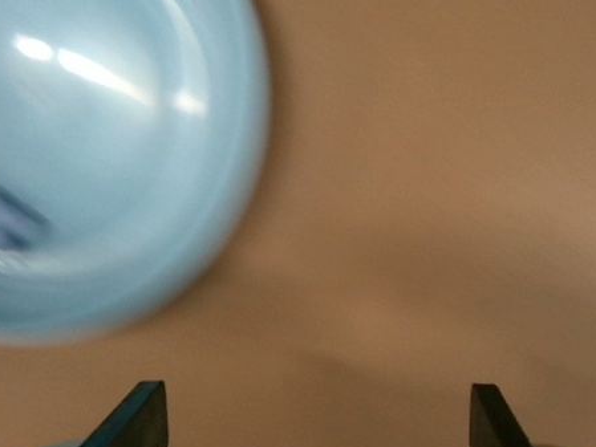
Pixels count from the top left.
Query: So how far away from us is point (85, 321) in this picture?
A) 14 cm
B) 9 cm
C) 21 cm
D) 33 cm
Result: C)
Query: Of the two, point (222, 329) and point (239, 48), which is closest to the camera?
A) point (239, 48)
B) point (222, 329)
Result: A)
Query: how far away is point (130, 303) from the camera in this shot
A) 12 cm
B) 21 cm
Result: B)
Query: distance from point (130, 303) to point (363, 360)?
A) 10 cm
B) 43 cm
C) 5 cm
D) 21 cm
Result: A)
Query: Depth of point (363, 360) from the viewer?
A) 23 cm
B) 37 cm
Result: A)
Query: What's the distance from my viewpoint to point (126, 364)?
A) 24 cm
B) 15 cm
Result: A)
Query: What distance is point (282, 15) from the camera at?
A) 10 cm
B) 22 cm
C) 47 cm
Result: B)
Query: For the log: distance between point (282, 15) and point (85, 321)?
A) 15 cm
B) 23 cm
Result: A)
